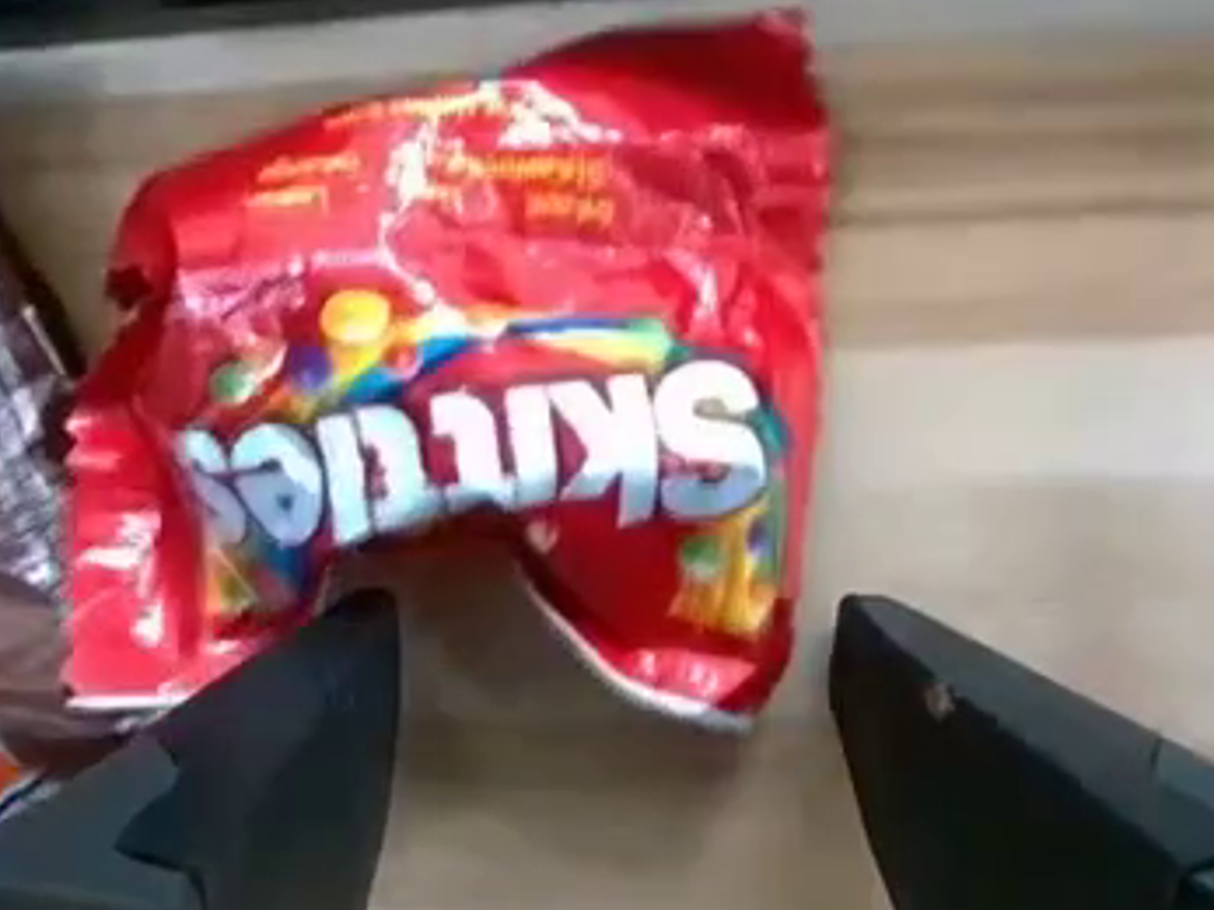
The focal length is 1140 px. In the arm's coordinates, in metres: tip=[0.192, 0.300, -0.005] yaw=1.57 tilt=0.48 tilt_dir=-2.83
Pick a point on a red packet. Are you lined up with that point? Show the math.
Red packet: at (456, 379)
Going straight down, the gripper lands at: (633, 651)
Gap right in the image ≈ -0.013 m
Gap up in the image ≈ 0.023 m
Image right, in the arm's axes = (cos(yaw), sin(yaw)) = (cos(1.57), sin(1.57)) = (0.001, 1.000)
Image up, in the arm's axes = (-sin(yaw), cos(yaw)) = (-1.000, 0.001)
Move = gap right × image right + gap up × image up = -0.013 × (0.001, 1.000) + 0.023 × (-1.000, 0.001) = (-0.023, -0.013) m
Target = tip + move = (0.192, 0.300) + (-0.023, -0.013) = (0.169, 0.287) m
Distance to move = √((-0.023)² + (-0.013)²) = 0.026 m
Lined up (within 0.02 m)? 0.026 ≥ 0.02, so no
